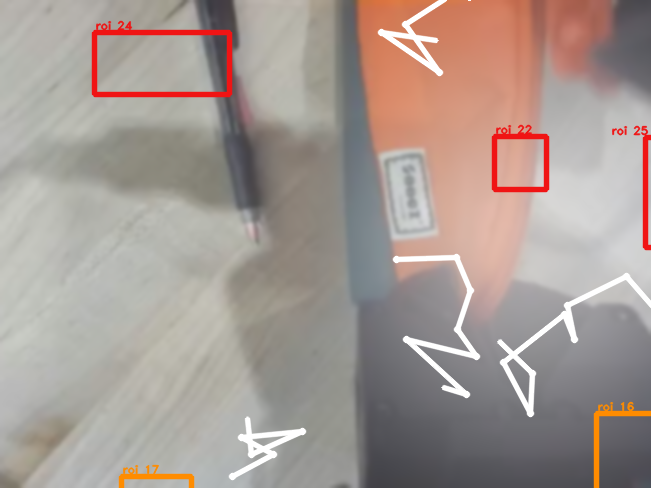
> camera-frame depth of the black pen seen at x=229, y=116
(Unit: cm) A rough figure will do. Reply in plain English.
The black pen seen at x=229, y=116 appears at a camera distance of 22 centimeters.
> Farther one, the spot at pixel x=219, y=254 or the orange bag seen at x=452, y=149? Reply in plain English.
Looking at the spot at pixel x=219, y=254 and the orange bag seen at x=452, y=149, the one further back is the spot at pixel x=219, y=254.
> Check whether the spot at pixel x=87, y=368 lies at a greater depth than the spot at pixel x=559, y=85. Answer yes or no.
No.
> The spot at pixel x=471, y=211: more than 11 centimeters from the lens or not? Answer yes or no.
Yes.
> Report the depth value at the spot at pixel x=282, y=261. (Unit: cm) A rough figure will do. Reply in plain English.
The spot at pixel x=282, y=261 sits 24 centimeters from the camera.
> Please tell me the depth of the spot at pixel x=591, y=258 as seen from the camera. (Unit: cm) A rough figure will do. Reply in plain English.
The picture puts the spot at pixel x=591, y=258 at a depth of 28 centimeters.
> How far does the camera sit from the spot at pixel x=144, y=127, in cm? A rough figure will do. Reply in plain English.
The distance between the camera and the spot at pixel x=144, y=127 comes out to 22 centimeters.
